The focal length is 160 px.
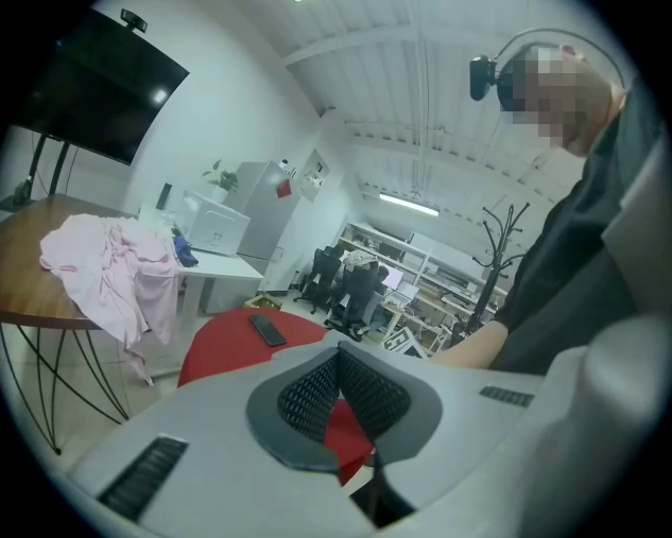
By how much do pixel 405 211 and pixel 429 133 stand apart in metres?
2.23

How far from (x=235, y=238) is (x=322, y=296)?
1.82m

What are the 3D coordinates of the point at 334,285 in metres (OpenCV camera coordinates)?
(-0.017, 0.274, 2.551)

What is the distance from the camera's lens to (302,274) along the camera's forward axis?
9.770 feet

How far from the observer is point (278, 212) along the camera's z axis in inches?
55.68

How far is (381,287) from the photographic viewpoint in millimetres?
1935

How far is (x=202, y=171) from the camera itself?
3.472 ft

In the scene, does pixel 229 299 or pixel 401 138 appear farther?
pixel 401 138

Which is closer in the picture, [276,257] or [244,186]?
[244,186]

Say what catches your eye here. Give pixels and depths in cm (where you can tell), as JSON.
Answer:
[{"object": "dark coat rack", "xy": [505, 237]}, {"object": "red table", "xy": [225, 343], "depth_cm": 35.5}]

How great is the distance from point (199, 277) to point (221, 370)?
21.42 inches

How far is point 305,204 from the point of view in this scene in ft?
6.98

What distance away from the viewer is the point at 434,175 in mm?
2090

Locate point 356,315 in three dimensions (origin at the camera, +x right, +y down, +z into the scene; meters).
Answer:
(0.237, 0.554, 1.839)

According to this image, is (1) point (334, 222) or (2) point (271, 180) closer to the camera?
(2) point (271, 180)

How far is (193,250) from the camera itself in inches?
24.64

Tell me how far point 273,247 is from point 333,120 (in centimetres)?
194.2

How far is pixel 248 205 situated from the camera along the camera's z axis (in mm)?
1130
